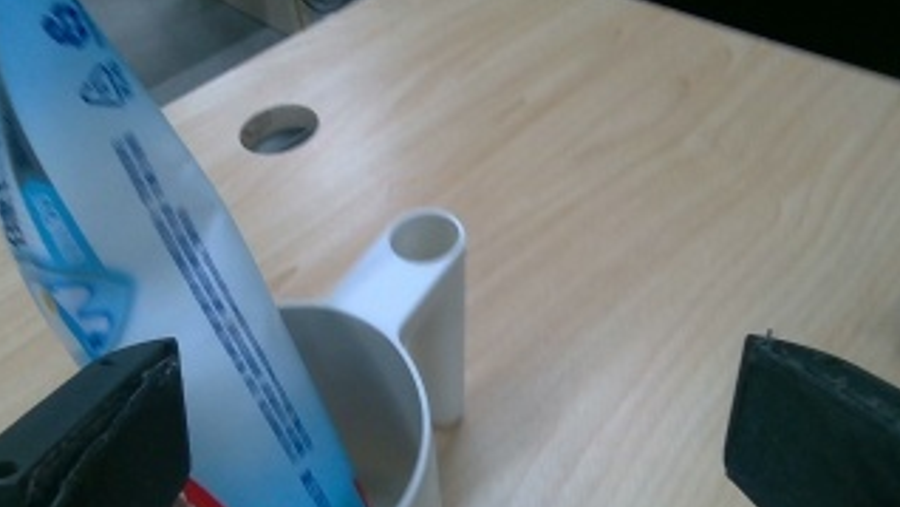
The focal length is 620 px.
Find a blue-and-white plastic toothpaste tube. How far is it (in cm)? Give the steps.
Location: (137, 267)
Edge pixels: (48, 322), (226, 218)
Apparent span = √((226 - 48)² + (322 - 218)²) = 206 px
Actual span ≈ 4.2 cm
Depth = focal length × actual span / apparent span = 620 × 4.2 / 206 = 12.6 cm
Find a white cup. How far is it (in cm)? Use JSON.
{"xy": [380, 335], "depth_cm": 15.3}
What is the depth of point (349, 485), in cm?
16.5
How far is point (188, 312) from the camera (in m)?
0.13
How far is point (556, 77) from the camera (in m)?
0.38
